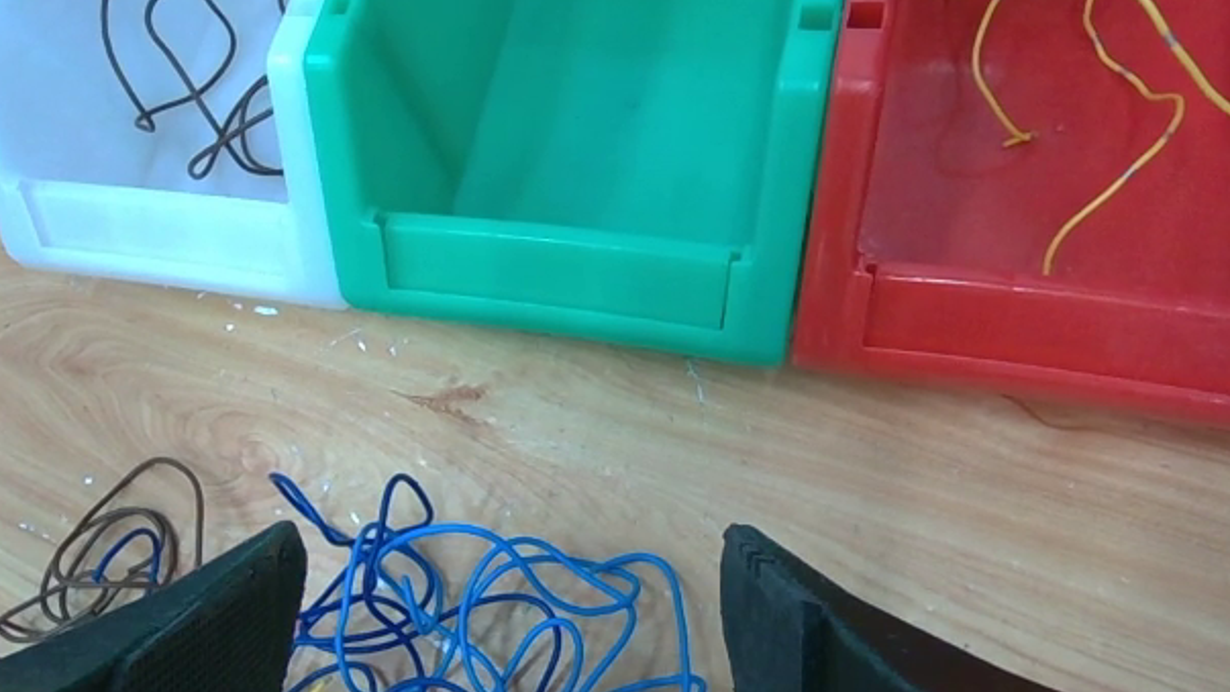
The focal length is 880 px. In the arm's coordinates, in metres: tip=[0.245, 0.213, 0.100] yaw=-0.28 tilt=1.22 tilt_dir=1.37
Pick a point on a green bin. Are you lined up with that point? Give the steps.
Green bin: at (572, 92)
Going straight down, the gripper lands at: (590, 613)
Offset right in the image: about -0.005 m
Offset up in the image: about 0.167 m
Image right, in the arm's axes = (cos(yaw), sin(yaw)) = (cos(-0.28), sin(-0.28)) = (0.961, -0.276)
Image up, in the arm's axes = (-sin(yaw), cos(yaw)) = (0.276, 0.961)
Move = offset right * image right + offset up * image up = -0.005 * (0.961, -0.276) + 0.167 * (0.276, 0.961) = (0.041, 0.162) m
Goal = tip + move = (0.245, 0.213) + (0.041, 0.162) = (0.286, 0.375) m
Length of the move = sqrt(0.041^2 + 0.162^2) = 0.167 m
Lined up (within 0.02 m)? 0.167 >= 0.02, so no
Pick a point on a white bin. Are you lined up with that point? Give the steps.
White bin: at (103, 213)
Going straight down, the gripper lands at: (590, 613)
Offset right in the image: about -0.140 m
Offset up in the image: about 0.117 m
Image right, in the arm's axes = (cos(yaw), sin(yaw)) = (cos(-0.28), sin(-0.28)) = (0.961, -0.276)
Image up, in the arm's axes = (-sin(yaw), cos(yaw)) = (0.276, 0.961)
Move = offset right * image right + offset up * image up = -0.140 * (0.961, -0.276) + 0.117 * (0.276, 0.961) = (-0.102, 0.151) m
Goal = tip + move = (0.245, 0.213) + (-0.102, 0.151) = (0.143, 0.364) m
Length of the move = sqrt((-0.102)^2 + 0.151^2) = 0.182 m
Lined up (within 0.02 m)? 0.182 >= 0.02, so no
